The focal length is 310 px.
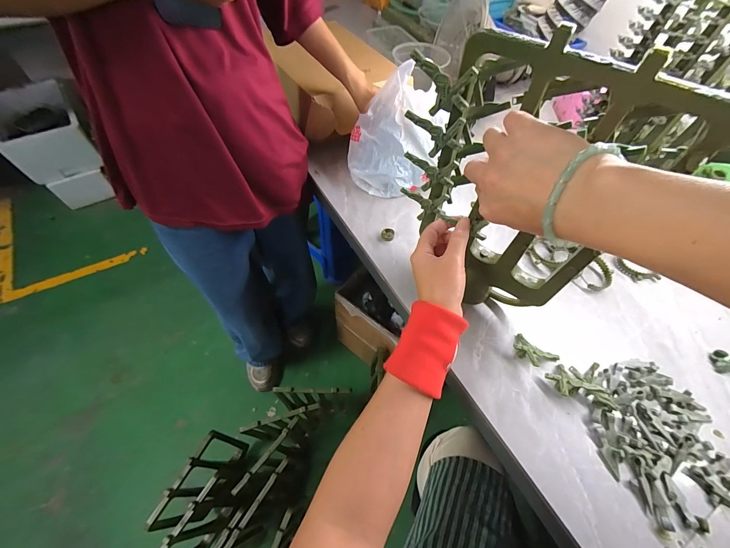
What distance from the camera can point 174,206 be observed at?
512 mm

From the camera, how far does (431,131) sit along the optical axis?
32.7cm

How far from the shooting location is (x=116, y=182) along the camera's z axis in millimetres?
514

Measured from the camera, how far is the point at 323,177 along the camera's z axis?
64.0 cm

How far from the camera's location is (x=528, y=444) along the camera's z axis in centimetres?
38.2

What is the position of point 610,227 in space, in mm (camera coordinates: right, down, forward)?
(137, -26, 173)

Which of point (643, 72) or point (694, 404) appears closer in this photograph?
point (643, 72)

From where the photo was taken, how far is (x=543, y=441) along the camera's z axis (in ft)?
1.26

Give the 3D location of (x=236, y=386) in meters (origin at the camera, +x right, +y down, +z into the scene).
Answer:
(-0.455, 0.398, 1.091)

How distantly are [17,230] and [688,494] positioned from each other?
2.13 meters

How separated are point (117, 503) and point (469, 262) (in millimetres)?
1249

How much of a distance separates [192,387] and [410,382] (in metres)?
1.05

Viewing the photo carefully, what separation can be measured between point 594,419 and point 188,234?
0.69 meters

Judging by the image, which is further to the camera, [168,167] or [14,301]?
[14,301]

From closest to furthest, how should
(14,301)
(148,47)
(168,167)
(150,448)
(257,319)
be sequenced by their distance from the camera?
1. (148,47)
2. (168,167)
3. (257,319)
4. (150,448)
5. (14,301)

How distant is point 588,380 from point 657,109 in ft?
1.07

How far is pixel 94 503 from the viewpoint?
936mm

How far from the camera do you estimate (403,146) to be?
573 mm

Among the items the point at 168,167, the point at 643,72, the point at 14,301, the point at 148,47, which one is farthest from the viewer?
the point at 14,301

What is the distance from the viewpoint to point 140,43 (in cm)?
38.2

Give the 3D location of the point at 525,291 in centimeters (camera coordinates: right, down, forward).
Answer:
(21.8, 2.4, 42.1)

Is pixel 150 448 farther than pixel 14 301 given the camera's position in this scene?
No
